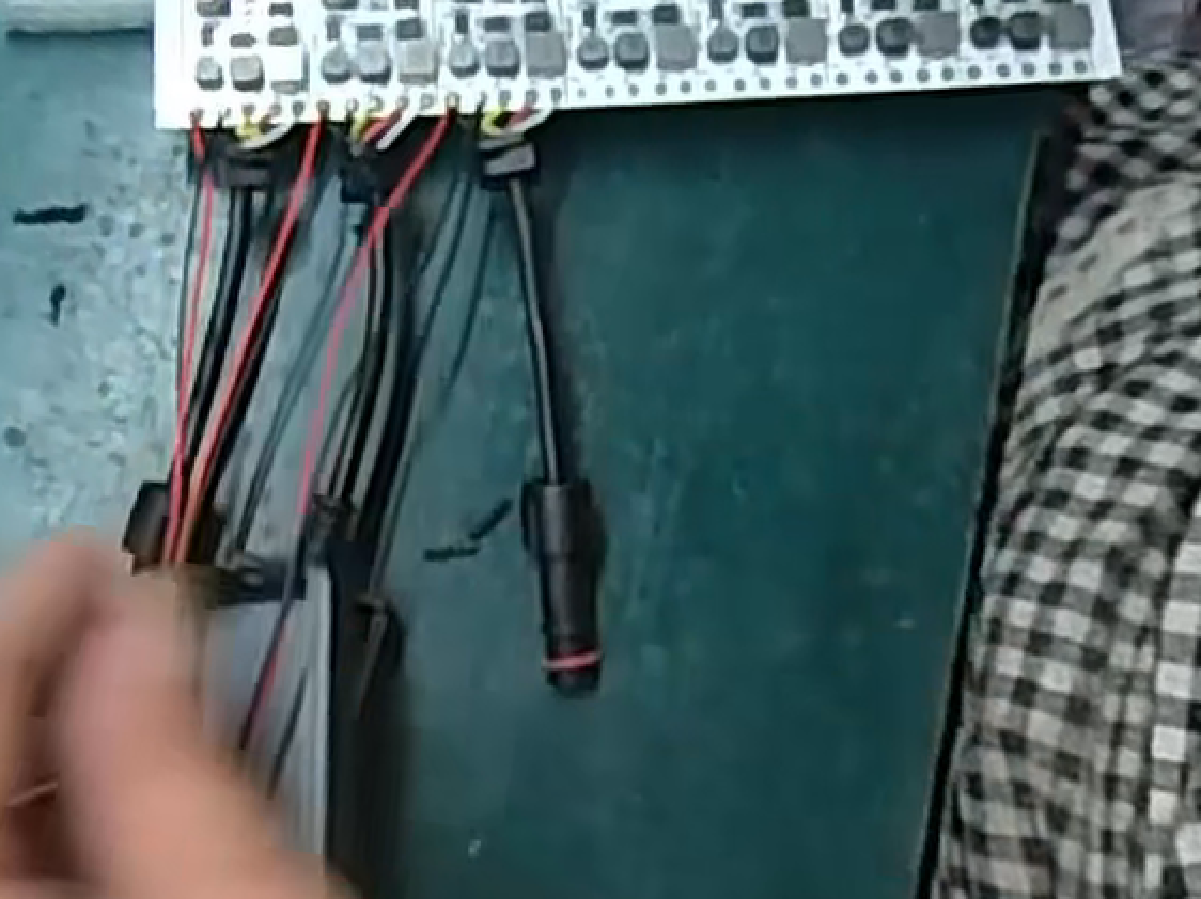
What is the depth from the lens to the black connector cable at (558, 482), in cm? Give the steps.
Edges: (506, 127), (584, 693)
Physical size across the view: about 10.1 cm
Size in pixels = sqrt((584 - 506)^2 + (693 - 127)^2) = 571 px
Focal length: about 1600 px
Distance from the camera = focal length * physical size / size in pixels = 1600 * 10.1 / 571 = 28.3 cm
